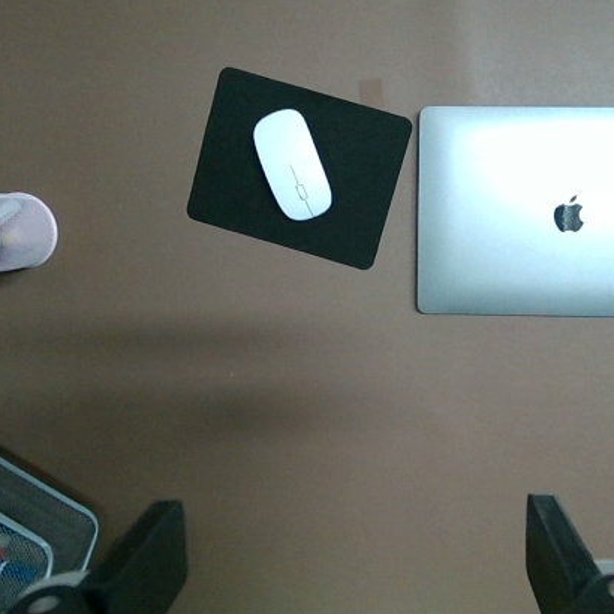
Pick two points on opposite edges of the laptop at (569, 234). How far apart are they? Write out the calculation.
Real span ≈ 20.9 cm
Endpoints: (569, 315), (571, 108)
Apparent span = sqrt((571 - 569)^2 + (315 - 108)^2) = 207 px
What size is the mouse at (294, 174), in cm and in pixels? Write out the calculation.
Real span ≈ 11.1 cm
Endpoints: (271, 112), (311, 218)
Apparent span = sqrt((311 - 271)^2 + (218 - 112)^2) = 113 px
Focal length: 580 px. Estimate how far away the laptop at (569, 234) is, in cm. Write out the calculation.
Depth = focal length * real span / apparent span = 580 * 20.9 / 207 = 58.6 cm
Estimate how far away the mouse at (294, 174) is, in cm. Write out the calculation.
Depth = focal length * real span / apparent span = 580 * 11.1 / 113 = 57.0 cm
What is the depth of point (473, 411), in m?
0.625
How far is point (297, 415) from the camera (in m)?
0.636
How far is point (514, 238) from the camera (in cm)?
59.5
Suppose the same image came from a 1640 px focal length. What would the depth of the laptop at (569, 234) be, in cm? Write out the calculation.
Depth = focal length * real span / apparent span = 1640 * 20.9 / 207 = 165.6 cm
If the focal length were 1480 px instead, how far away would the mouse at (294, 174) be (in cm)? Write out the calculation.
Depth = focal length * real span / apparent span = 1480 * 11.1 / 113 = 145.4 cm
